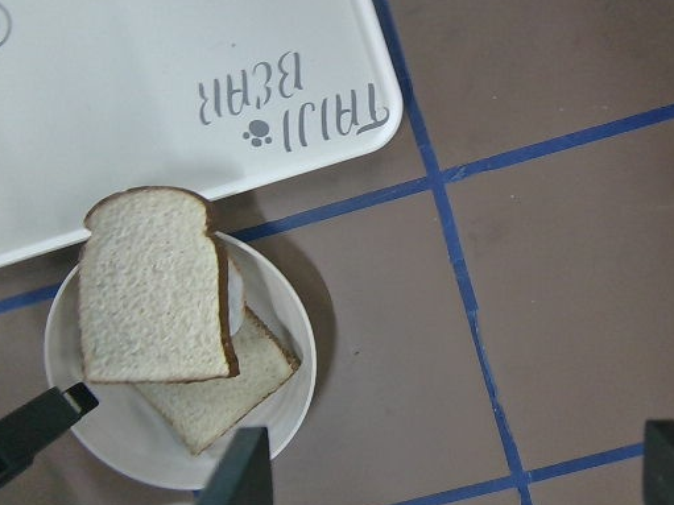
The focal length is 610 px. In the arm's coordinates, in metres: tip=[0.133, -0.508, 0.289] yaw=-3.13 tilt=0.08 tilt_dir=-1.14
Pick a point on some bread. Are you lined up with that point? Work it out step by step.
Bread: at (154, 265)
Where the gripper would land: (437, 276)
Gap right in the image ≈ -0.192 m
Gap up in the image ≈ 0.017 m
Image right, in the arm's axes = (cos(yaw), sin(yaw)) = (cos(-3.13), sin(-3.13)) = (-1.000, -0.012)
Image up, in the arm's axes = (-sin(yaw), cos(yaw)) = (0.012, -1.000)
Move = gap right × image right + gap up × image up = -0.192 × (-1.000, -0.012) + 0.017 × (0.012, -1.000) = (0.192, -0.015) m
Target = tip + move = (0.133, -0.508) + (0.192, -0.015) = (0.325, -0.523) m
Distance to move = √(0.192² + (-0.015)²) = 0.193 m
Lined up (within 0.02 m)? 0.193 ≥ 0.02, so no
